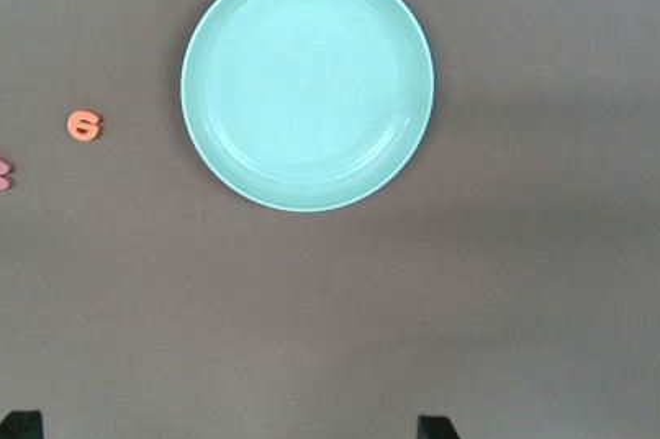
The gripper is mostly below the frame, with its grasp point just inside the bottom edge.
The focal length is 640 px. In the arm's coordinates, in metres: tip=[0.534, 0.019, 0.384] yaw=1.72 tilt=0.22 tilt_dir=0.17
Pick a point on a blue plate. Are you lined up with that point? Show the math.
Blue plate: at (308, 69)
Where the gripper would land: (257, 120)
Gap right in the image ~ 0.043 m
Gap up in the image ~ 0.042 m
Image right, in the arm's axes = (cos(yaw), sin(yaw)) = (cos(1.72), sin(1.72)) = (-0.149, 0.989)
Image up, in the arm's axes = (-sin(yaw), cos(yaw)) = (-0.989, -0.149)
Move = gap right * image right + gap up * image up = 0.043 * (-0.149, 0.989) + 0.042 * (-0.989, -0.149) = (-0.048, 0.036) m
New position = tip + move = (0.534, 0.019) + (-0.048, 0.036) = (0.486, 0.055) m
Distance to move = sqrt((-0.048)**2 + 0.036**2) = 0.060 m
Lined up (within 0.02 m)? 0.060 >= 0.02, so no
